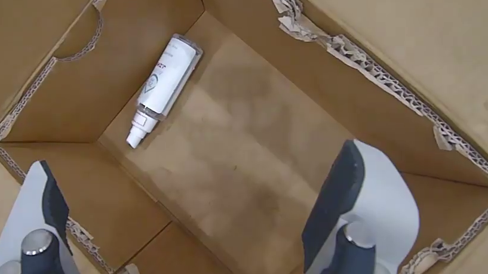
From the image, estimate how long the bottle at x=162, y=86 really is. Use m. Leave out the unit.
0.14
What's the depth of the bottle at x=162, y=86 in this frame? Use m. Leave out the unit.
0.32
Edge to edge, how wide is the bottle at x=162, y=86? Use m. Leave out the unit.
0.04
